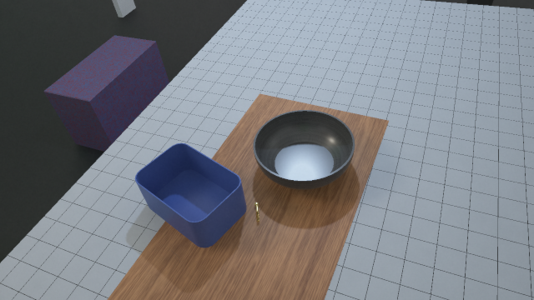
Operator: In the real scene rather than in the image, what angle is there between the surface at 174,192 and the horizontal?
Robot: 0°
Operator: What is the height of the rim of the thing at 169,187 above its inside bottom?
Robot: 7.0 cm
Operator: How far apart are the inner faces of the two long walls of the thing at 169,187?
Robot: 10.7 cm
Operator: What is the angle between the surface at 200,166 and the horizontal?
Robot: 90°
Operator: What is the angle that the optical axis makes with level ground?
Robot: 45°
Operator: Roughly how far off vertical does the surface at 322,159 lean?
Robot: 90°
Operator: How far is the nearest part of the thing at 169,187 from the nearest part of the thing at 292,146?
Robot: 4.8 cm
